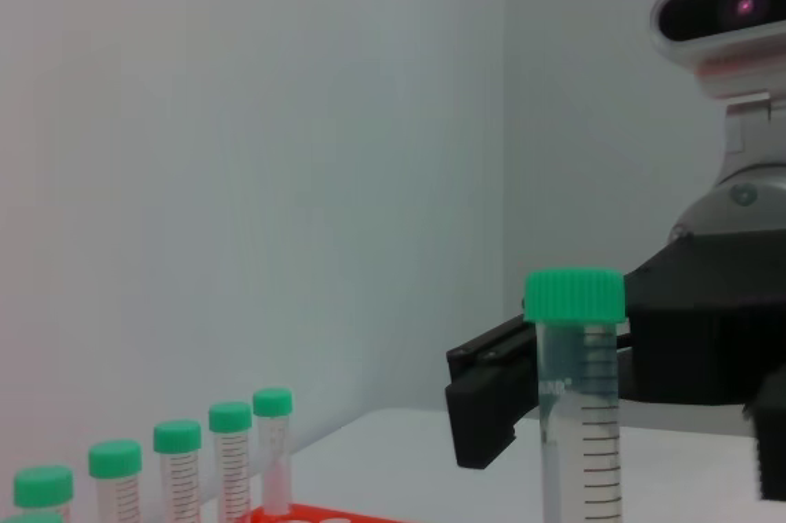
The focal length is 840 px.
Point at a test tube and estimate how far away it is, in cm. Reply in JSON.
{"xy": [114, 461], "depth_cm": 33.6}
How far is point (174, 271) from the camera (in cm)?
55.8
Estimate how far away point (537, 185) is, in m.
1.118
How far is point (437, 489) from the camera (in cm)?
60.0
